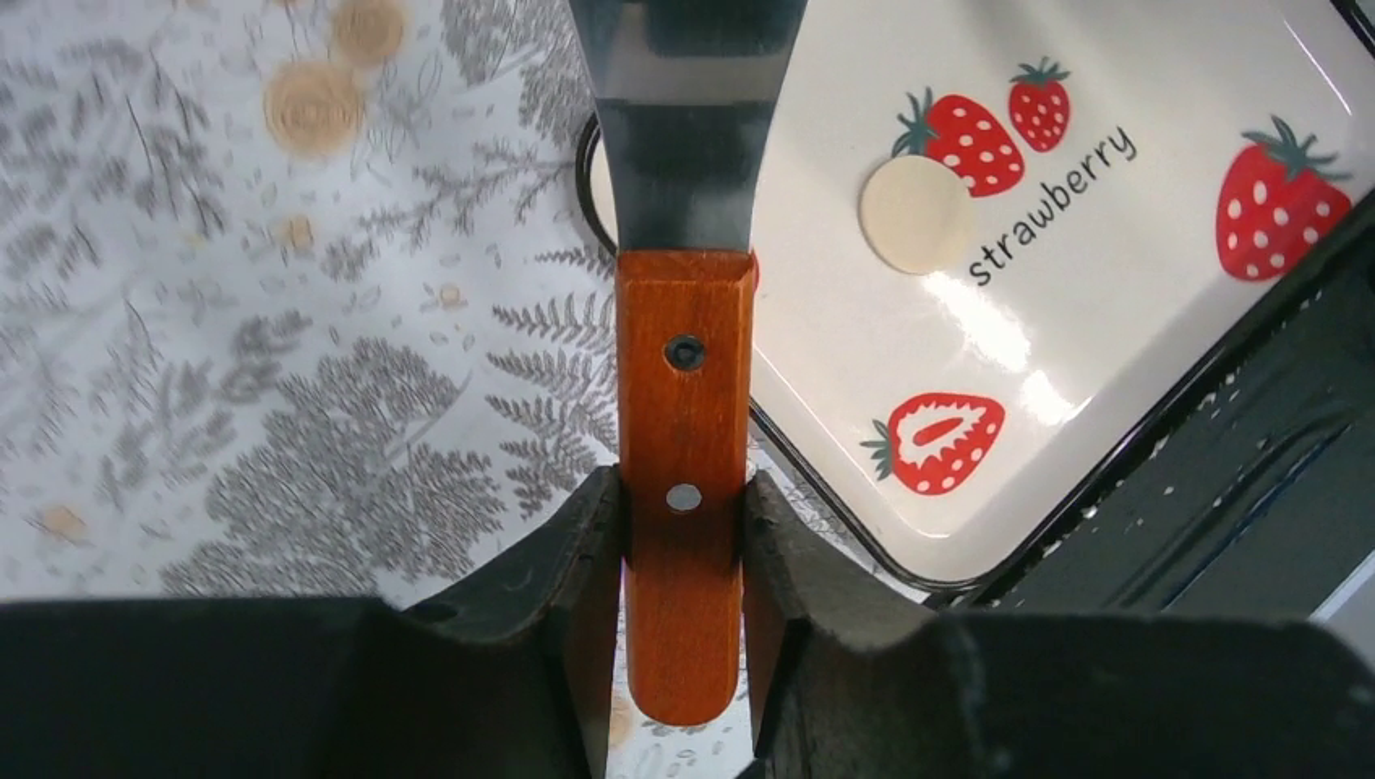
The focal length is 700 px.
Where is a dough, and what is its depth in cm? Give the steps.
Pixel: (913, 198)
Edge pixels: (916, 156), (916, 273)
Size in the image = 273 - 156 = 117 px
Actual size ≈ 5.3 cm
Depth = focal length × actual size / size in the image = 700 × 5.3 / 117 = 31.7 cm
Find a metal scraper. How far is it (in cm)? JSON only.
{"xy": [685, 57], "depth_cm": 9.9}
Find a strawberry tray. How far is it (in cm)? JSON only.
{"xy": [1148, 130], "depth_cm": 33.5}
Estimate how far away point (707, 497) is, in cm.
13.0
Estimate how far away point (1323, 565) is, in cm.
34.7
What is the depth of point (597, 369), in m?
0.301
